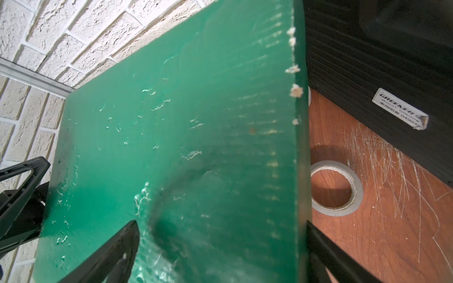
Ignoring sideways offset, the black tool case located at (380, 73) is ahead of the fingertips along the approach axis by 14.9 centimeters.
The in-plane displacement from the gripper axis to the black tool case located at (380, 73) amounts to 19.7 centimeters to the right and 6.9 centimeters up.
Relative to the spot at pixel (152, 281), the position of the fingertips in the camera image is higher.
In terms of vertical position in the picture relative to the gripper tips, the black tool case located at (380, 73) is further up.
